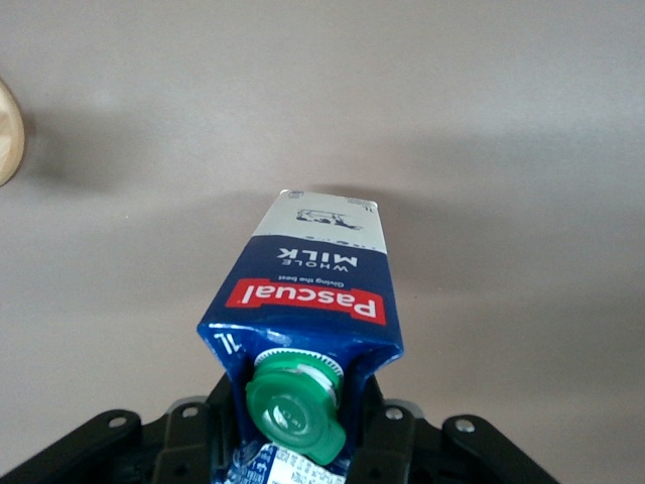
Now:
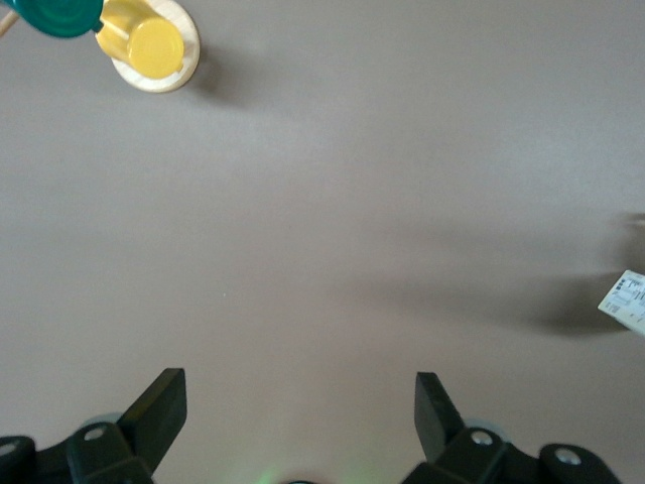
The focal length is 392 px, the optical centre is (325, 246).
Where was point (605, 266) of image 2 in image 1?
out of view
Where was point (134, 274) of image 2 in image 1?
[25, 436]
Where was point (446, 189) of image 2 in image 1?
[428, 252]
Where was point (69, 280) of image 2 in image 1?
out of view
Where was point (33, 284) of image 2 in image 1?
out of view
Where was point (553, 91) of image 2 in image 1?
[561, 85]
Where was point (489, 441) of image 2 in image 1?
on the gripper
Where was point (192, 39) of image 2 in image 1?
[5, 108]
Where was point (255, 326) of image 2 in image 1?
hidden
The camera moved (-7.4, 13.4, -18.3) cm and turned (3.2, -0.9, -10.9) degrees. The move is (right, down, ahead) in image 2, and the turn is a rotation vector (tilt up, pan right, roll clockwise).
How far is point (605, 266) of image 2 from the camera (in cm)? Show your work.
Match in image 1: out of view, so can't triangulate
Depth ≈ 58.8 cm
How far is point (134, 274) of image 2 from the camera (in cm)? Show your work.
Match in image 1: (25, 436)
Lens distortion: small
Without the rotation = (25, 436) rotated by (-3.2, 0.9, 10.9) degrees = (-5, 400)
Shift in x = -5 − 134 = -139 px
Pixels from centre = -5 − 325 = -330 px
Depth = (focal length × move right − pixels from centre × move ahead) ÷ shift = (392 × (-7.4) − (-330) × (-18.3)) ÷ (-139) = (-2900.8 − 6039) ÷ (-139) = -8939.8 ÷ (-139) = 64.3 cm
